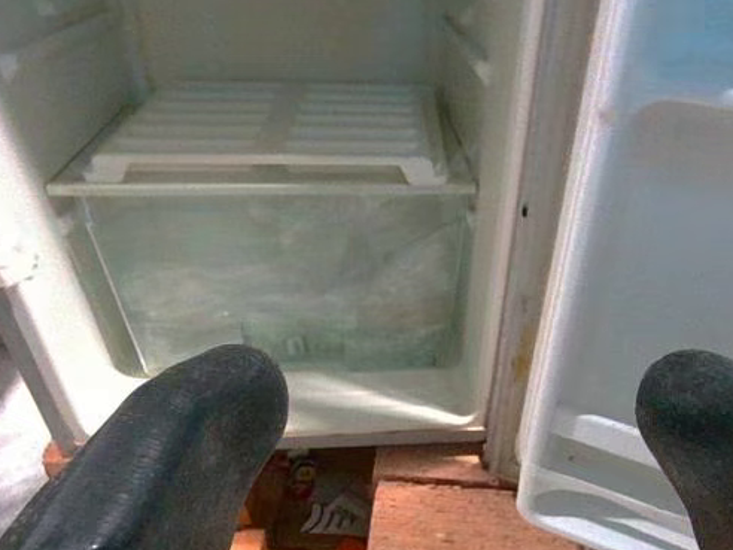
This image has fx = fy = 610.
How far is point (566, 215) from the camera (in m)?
0.367
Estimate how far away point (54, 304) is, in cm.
55.0
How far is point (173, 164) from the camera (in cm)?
54.4
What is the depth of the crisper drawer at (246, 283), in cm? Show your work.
Actual span ≈ 35.5 cm
Opposite edges: (111, 285), (463, 282)
Span in the image = √((463 - 111)² + (285 - 282)²) = 352 px
Distance from the camera = focal length · actual span / span in the image = 610 · 35.5 / 352 = 61.5 cm
